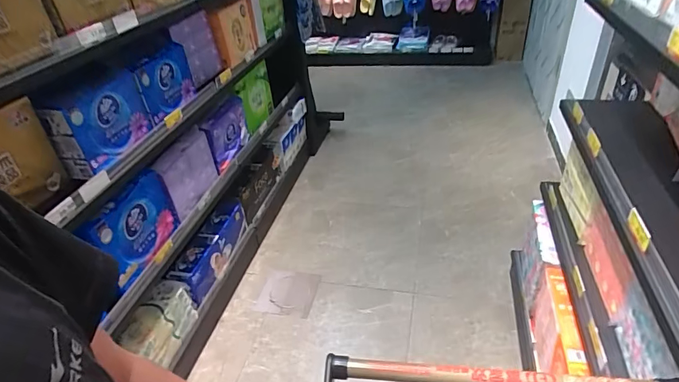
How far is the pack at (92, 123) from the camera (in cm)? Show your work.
Endpoints: (51, 141), (141, 95)
Real size ≈ 29.1 cm
Size in pixels = √((141 - 51)² + (141 - 95)²) = 101 px
Focal length ≈ 410 px
Depth = focal length · real size / size in pixels = 410 · 29.1 / 101 = 118.1 cm
